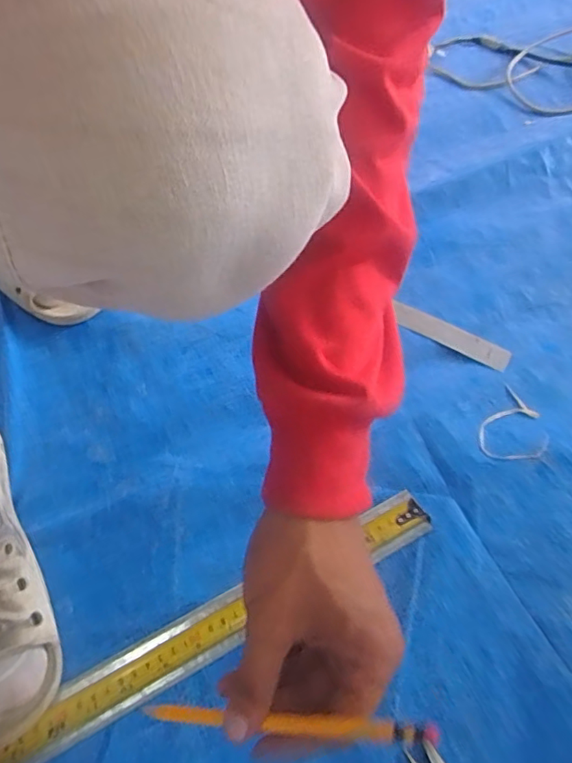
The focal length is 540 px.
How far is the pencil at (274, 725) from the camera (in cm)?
26.7
